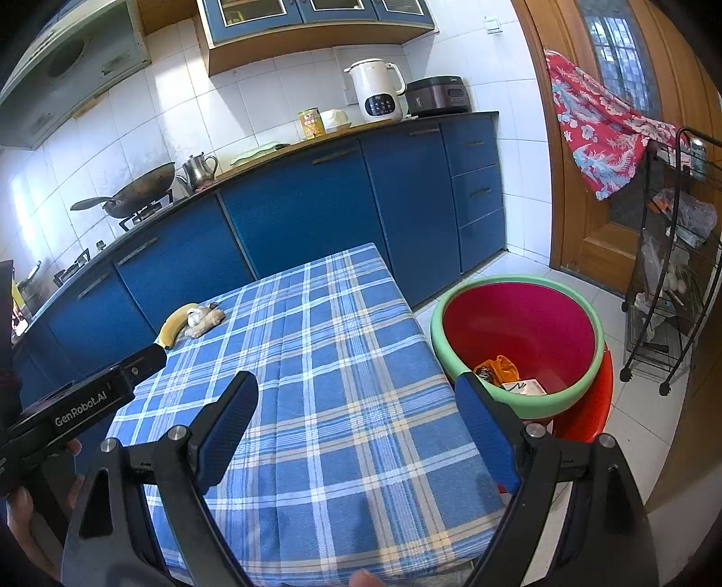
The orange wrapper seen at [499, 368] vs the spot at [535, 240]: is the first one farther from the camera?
no
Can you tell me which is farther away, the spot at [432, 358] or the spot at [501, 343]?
the spot at [501, 343]
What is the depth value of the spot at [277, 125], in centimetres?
108.0 cm
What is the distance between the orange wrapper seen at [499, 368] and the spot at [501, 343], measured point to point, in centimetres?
5.2 cm
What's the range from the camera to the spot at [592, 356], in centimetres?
25.4 cm
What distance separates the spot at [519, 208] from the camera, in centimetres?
121.4 cm
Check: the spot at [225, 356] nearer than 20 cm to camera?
no
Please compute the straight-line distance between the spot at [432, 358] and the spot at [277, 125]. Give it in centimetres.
126.7 cm
